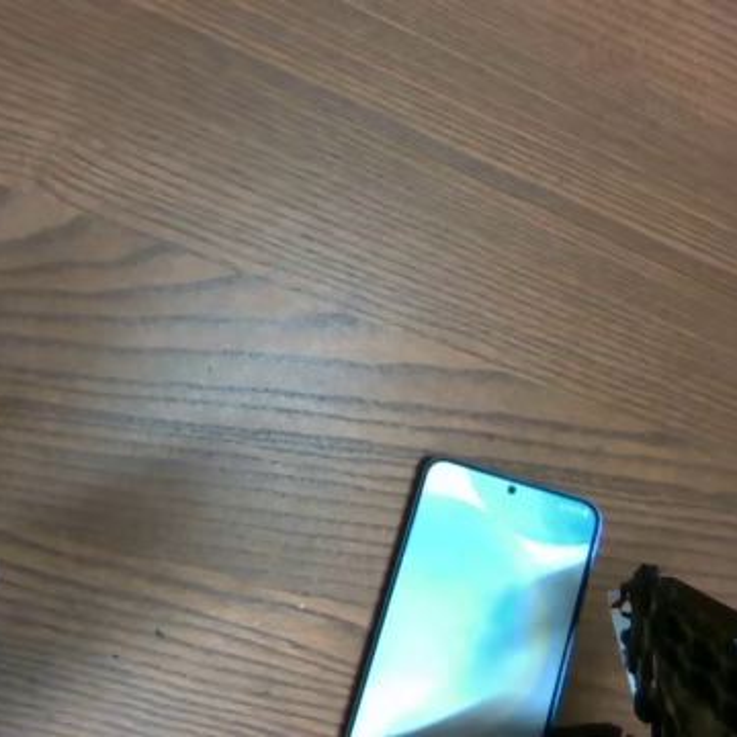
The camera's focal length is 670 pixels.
Laterally, the phone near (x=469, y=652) lies away from the gripper tips by 6.7 cm right.
Counting only the direction the gripper points, the phone is ahead of the jaw tips by 13.6 cm.
